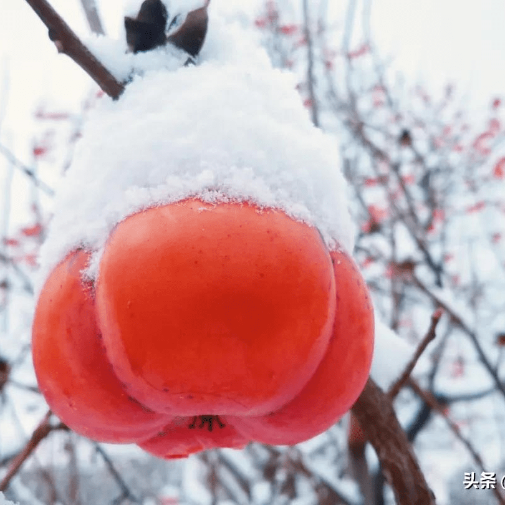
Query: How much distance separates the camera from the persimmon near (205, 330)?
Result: 5.2 in from the camera.
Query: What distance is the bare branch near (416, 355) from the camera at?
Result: The depth is 7.7 in.
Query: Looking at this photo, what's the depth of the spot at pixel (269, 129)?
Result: Somewhere near 6.1 in.
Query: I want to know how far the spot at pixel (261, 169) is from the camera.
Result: The depth is 5.9 in.
